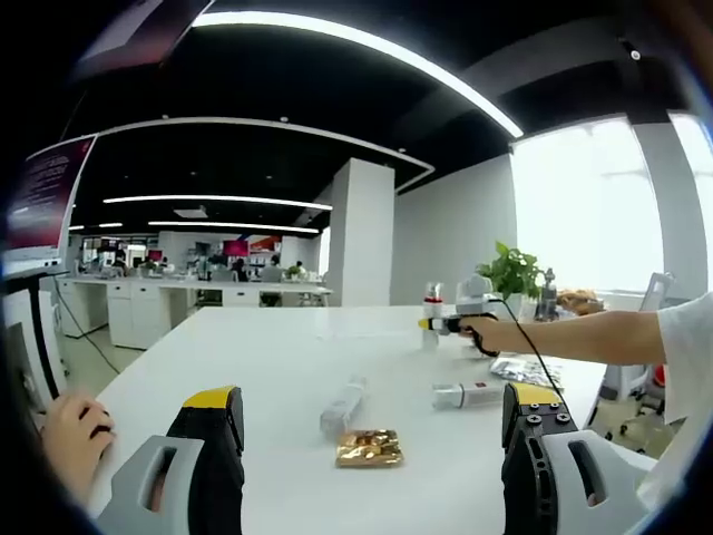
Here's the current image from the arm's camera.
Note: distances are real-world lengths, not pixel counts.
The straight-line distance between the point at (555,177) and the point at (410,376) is 2.6 meters.
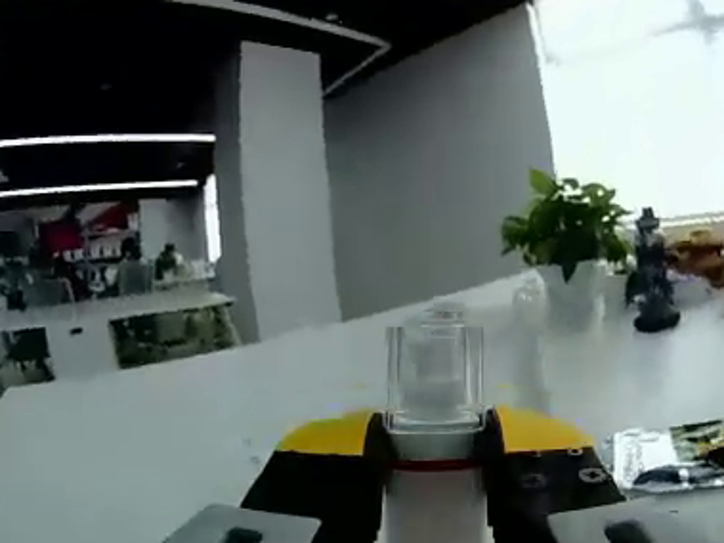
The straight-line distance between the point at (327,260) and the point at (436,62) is 1.8 meters.
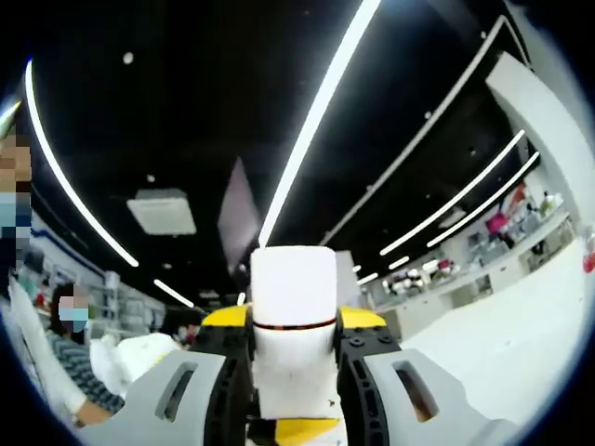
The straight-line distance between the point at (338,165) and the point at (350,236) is 2.4 meters.
